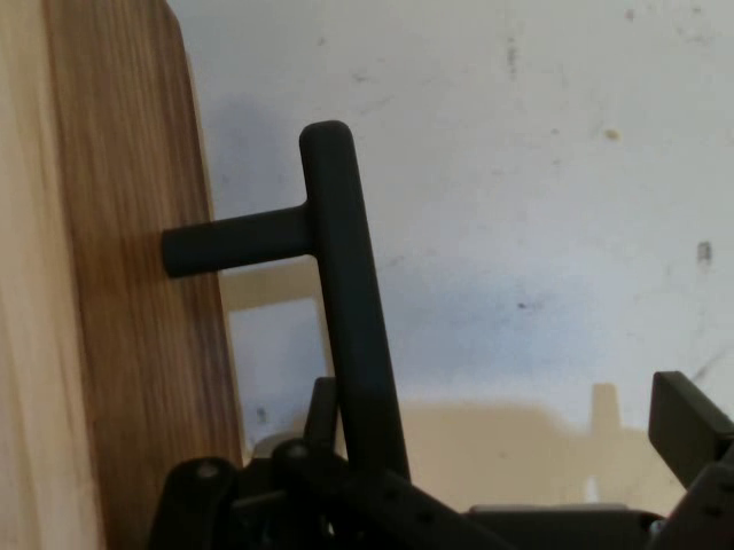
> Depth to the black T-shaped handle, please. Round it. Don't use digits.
Eighteen centimetres.
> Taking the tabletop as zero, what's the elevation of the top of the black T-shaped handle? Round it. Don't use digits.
Seven centimetres.
